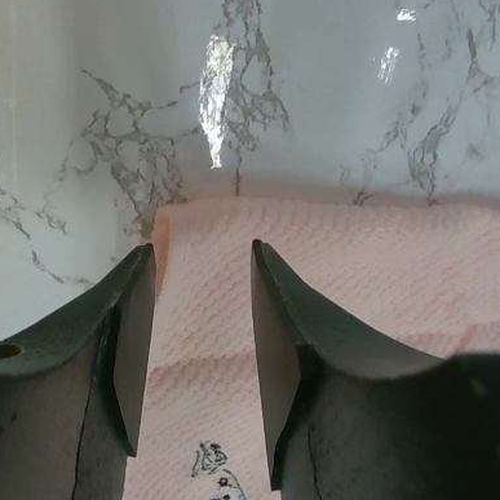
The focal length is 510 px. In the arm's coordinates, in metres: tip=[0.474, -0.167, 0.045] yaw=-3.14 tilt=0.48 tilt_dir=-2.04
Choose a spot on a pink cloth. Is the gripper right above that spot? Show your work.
Pink cloth: at (447, 278)
Going straight down, the gripper lands at: (182, 211)
Gap right in the picture ≈ 0.121 m
Gap up in the picture ≈ -0.051 m
Picture right, in the arm's axes = (cos(yaw), sin(yaw)) = (cos(-3.14), sin(-3.14)) = (-1.000, -0.002)
Picture up, in the arm's axes = (-sin(yaw), cos(yaw)) = (0.002, -1.000)
Move = gap right · picture right + gap up · picture up = 0.121 · (-1.000, -0.002) + (-0.051) · (0.002, -1.000) = (-0.121, 0.051) m
Target = tip + move = (0.474, -0.167) + (-0.121, 0.051) = (0.353, -0.116) m
Distance to move = √((-0.121)² + 0.051²) = 0.131 m
Lined up (within 0.02 m)? 0.131 ≥ 0.02, so no
